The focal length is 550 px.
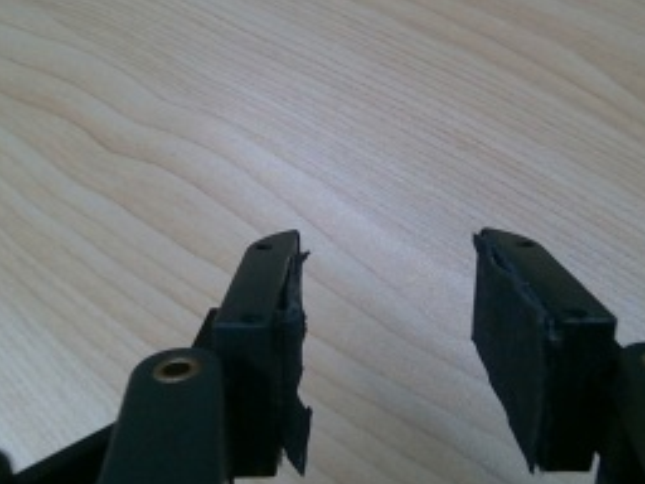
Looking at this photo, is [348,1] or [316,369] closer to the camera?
[316,369]

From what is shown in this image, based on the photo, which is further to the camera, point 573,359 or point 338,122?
point 338,122

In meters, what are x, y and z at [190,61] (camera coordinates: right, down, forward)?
(-0.051, -0.070, 0.212)

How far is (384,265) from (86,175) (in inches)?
4.25

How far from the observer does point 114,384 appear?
156 mm

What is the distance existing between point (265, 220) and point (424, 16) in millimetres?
105

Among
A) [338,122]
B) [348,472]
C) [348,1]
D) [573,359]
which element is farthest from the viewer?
[348,1]

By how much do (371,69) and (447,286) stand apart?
0.089 metres

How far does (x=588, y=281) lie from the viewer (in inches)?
6.02

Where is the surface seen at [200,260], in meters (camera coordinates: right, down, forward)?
(-0.037, 0.006, 0.171)

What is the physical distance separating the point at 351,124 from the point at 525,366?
127 mm

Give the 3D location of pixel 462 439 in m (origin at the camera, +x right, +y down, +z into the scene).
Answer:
(0.036, 0.050, 0.138)

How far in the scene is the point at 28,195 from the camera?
0.624 ft

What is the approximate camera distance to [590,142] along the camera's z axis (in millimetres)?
174

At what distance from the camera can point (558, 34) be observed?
7.79 inches

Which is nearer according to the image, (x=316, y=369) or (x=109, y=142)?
(x=316, y=369)

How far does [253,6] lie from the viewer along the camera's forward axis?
22.4cm

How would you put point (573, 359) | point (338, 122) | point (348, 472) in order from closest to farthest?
point (573, 359)
point (348, 472)
point (338, 122)

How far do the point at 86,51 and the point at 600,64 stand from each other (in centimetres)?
19.6

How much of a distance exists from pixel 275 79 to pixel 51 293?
0.105 m

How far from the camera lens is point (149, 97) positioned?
20.6 cm

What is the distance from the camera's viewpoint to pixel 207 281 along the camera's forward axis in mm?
167

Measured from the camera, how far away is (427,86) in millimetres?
193
